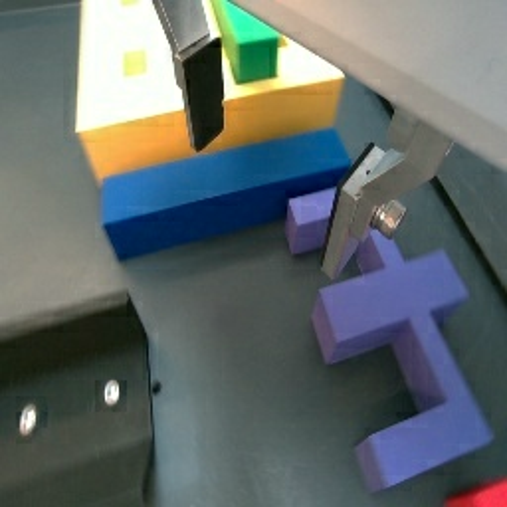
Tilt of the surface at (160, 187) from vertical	89°
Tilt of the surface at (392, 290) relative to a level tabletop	0°
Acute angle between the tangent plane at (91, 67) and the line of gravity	87°
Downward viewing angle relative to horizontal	55°
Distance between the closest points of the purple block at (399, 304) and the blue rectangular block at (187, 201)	0.046 m
